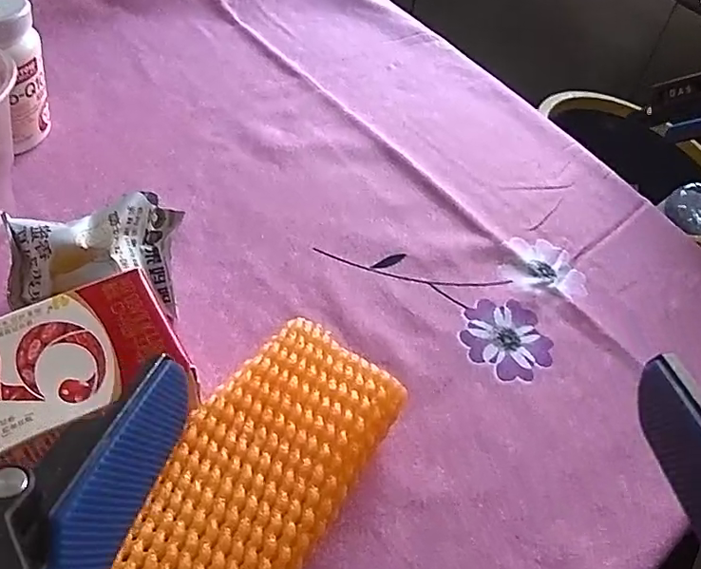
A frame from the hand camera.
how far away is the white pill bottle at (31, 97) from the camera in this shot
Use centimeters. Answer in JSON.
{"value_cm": 28.1}
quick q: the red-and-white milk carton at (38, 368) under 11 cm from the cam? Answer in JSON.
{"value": false}
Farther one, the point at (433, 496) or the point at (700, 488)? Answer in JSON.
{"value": "point at (433, 496)"}
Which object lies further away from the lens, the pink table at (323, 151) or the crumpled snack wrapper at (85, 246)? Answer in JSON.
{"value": "pink table"}
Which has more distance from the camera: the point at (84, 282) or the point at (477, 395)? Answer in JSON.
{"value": "point at (477, 395)"}
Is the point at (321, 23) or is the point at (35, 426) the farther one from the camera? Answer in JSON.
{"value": "point at (321, 23)"}
